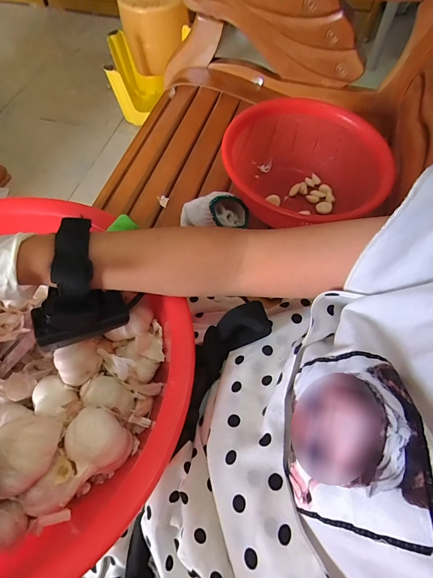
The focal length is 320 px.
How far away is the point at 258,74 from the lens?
0.730 metres

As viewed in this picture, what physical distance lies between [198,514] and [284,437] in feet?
0.292

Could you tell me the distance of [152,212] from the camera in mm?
559

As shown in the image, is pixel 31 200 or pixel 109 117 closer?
pixel 31 200

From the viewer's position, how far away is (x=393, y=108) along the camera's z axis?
71.7cm

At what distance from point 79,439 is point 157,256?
15.6 cm

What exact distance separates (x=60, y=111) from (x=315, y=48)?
3.069 ft

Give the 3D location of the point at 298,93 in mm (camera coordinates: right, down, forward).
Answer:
(189, -454, 748)

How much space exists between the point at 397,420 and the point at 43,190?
119.3cm

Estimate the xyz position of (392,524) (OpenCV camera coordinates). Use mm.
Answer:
(67, 90, 124)

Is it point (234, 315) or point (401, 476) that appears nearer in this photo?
point (401, 476)

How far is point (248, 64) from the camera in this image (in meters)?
0.713

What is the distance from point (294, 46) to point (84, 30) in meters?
1.436

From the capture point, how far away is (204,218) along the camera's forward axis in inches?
19.81

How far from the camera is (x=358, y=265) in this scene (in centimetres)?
18.7

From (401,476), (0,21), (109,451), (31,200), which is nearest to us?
(401,476)

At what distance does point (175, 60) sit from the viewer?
0.753 meters

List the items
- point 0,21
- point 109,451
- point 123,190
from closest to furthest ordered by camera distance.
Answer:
point 109,451, point 123,190, point 0,21

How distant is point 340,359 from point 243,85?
76.9 cm

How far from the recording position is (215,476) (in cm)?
20.9

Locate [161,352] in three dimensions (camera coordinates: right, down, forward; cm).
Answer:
(-5.0, 5.8, 29.7)

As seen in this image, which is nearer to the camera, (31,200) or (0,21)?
(31,200)

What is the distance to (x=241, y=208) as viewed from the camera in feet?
1.654
